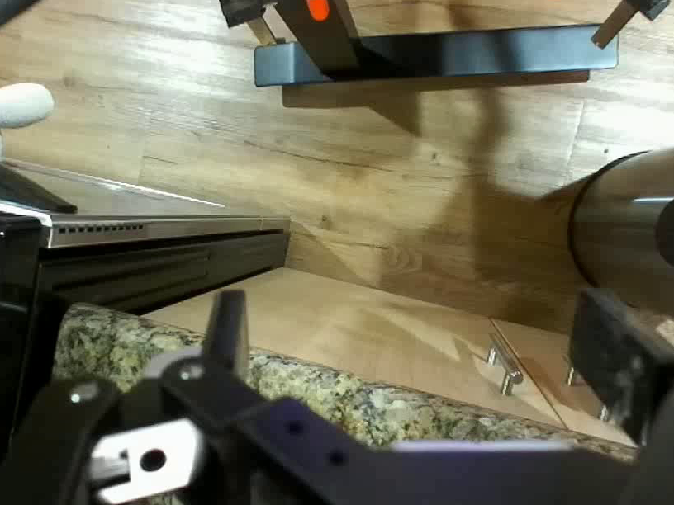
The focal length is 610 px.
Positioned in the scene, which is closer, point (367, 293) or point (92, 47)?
point (367, 293)

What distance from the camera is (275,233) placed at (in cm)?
112.6

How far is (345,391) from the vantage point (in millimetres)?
419

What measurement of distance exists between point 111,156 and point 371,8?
0.644 metres

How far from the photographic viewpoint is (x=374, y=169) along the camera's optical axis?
1.255 meters

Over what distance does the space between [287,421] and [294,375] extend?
336 mm

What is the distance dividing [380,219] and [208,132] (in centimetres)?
41.7

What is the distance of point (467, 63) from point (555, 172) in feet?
0.909

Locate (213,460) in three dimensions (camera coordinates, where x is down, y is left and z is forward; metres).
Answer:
(0.035, 0.021, 0.101)

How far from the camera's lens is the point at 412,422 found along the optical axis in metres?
0.412

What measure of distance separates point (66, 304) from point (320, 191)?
2.786 feet

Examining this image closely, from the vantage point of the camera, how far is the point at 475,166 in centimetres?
122.7

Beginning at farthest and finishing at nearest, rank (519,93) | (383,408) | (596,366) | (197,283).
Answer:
(519,93)
(197,283)
(383,408)
(596,366)

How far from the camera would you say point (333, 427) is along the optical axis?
0.093 m

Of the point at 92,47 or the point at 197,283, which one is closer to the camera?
the point at 197,283

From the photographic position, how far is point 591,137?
3.921ft

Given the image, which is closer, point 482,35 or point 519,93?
point 482,35

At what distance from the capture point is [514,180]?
121.8cm

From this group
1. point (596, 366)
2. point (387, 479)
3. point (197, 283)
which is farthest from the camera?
point (197, 283)

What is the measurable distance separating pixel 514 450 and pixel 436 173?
3.828 feet

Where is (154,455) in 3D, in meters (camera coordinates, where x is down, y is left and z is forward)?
(0.038, 0.034, 0.112)

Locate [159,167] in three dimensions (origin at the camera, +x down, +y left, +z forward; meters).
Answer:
(-0.187, 0.392, 1.317)

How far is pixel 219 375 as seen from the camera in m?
0.115
